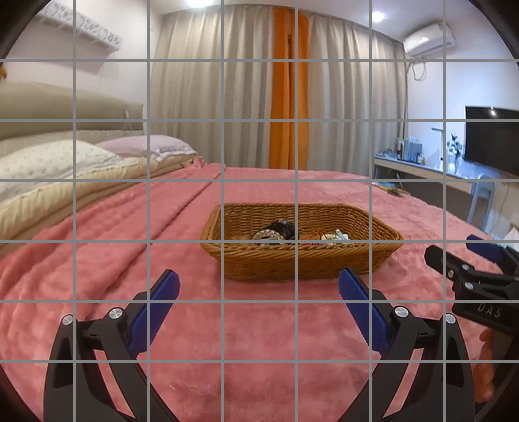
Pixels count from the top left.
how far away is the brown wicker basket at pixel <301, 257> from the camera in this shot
Approx. 212 mm
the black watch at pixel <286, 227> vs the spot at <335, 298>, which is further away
The black watch at pixel <286, 227>
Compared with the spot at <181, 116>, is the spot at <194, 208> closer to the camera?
Yep
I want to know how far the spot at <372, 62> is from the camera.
Approx. 1634 mm
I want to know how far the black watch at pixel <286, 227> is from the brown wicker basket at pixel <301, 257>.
Approx. 82 mm
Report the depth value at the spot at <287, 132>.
Approx. 1923 mm
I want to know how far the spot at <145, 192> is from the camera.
Approx. 588 mm
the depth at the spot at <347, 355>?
Approx. 138 mm
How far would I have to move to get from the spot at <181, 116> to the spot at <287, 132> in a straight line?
Approx. 1152 mm
